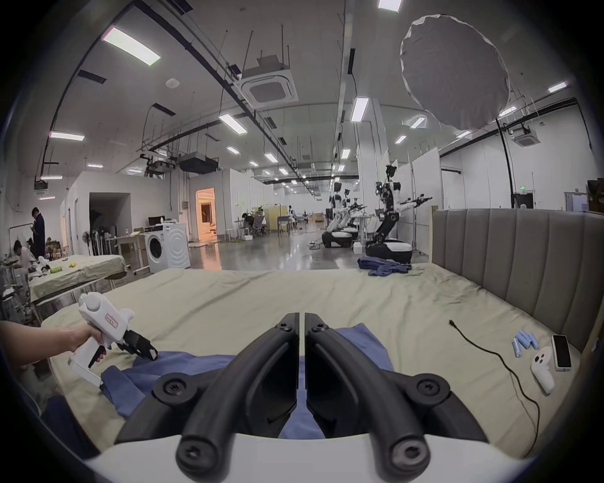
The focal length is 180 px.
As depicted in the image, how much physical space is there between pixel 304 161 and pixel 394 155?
4579 millimetres

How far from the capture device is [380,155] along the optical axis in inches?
222.09

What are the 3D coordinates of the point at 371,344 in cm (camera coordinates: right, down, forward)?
(17.3, 25.5, 37.8)

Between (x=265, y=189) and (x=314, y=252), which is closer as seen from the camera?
(x=314, y=252)

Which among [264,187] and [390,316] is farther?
[264,187]

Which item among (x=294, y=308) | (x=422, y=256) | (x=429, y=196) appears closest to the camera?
(x=294, y=308)

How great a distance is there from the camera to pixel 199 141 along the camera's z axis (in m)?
6.670

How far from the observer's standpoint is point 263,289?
797 millimetres

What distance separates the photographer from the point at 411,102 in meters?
4.790

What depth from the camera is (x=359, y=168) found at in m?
6.045

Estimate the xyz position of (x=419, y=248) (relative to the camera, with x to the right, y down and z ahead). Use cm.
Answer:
(228.9, 12.3, 300.5)

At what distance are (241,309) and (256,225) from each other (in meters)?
6.929

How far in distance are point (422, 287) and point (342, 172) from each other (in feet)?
26.619

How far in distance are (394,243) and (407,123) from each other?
7.204 m

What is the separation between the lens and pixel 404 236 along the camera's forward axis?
12.111 ft

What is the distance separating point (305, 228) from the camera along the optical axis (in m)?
7.568

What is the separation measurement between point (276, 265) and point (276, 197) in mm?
5765

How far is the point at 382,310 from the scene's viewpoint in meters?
0.537

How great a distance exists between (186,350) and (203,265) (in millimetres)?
3354

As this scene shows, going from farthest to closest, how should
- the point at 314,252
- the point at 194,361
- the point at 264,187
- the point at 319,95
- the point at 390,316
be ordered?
1. the point at 264,187
2. the point at 319,95
3. the point at 314,252
4. the point at 390,316
5. the point at 194,361

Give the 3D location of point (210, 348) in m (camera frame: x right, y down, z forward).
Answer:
(-0.239, 0.279, 0.375)

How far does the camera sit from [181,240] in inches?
107.02

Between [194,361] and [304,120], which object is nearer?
[194,361]
